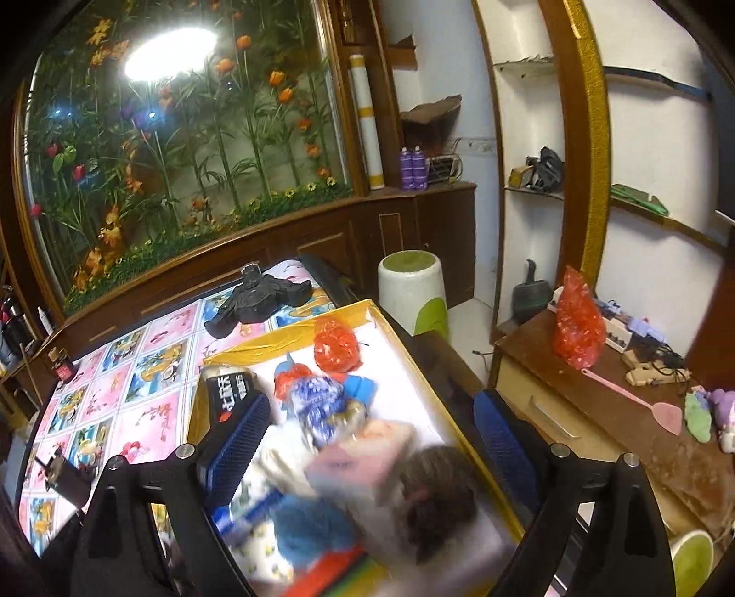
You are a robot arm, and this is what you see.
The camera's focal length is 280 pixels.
How long would a straight line from the spot at <512, 202> to the spot at <257, 143> be? Measure in inches. Just the number. -> 46.9
Need to know if the spot at <509, 127> is further from the camera than the spot at <528, 273>. -> No.
So how far away from us is the spot at <139, 357> in this picture? Measure in inches. Just the number. -> 17.2
Between the spot at <417, 169> and the spot at <257, 143>, which is further from where the shot was taken? -> spot at <417, 169>
